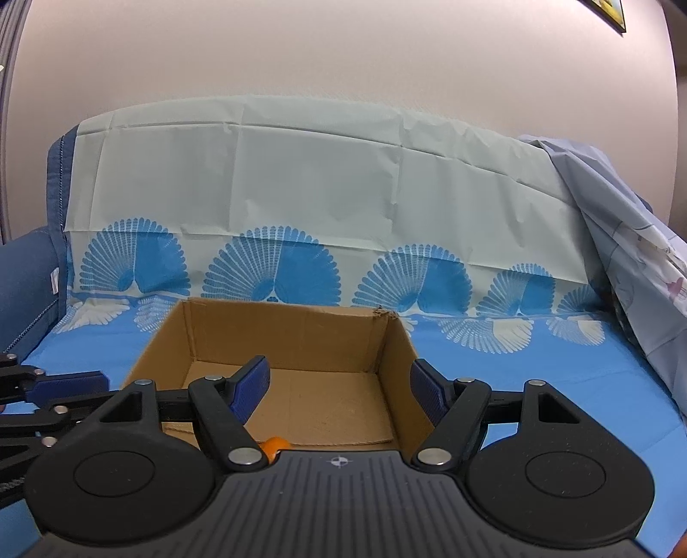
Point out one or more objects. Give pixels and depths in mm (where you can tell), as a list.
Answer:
- small orange fruit [272, 444]
- blue armrest [25, 279]
- patterned cloth [300, 193]: 593 mm

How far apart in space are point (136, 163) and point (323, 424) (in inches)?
23.28

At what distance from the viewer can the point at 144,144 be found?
0.51 metres

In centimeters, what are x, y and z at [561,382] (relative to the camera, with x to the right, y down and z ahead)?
(41.7, 17.7, 48.2)

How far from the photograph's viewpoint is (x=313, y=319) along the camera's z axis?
0.41 metres

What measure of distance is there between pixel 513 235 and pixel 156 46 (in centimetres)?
102.5

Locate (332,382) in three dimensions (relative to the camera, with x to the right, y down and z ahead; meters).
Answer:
(-0.011, 0.129, 0.428)

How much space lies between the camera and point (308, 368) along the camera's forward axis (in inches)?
17.46

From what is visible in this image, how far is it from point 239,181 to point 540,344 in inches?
28.14

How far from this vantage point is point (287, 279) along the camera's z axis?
62.4cm

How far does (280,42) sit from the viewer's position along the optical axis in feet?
1.98

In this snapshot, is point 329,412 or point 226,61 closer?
point 329,412

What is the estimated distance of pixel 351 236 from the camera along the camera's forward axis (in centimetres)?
62.8

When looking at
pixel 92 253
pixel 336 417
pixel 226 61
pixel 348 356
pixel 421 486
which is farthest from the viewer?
pixel 226 61

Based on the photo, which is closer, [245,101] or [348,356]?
[348,356]

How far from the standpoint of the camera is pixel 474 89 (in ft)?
2.30

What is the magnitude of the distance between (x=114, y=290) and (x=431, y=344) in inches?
26.03

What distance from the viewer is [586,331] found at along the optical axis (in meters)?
0.66
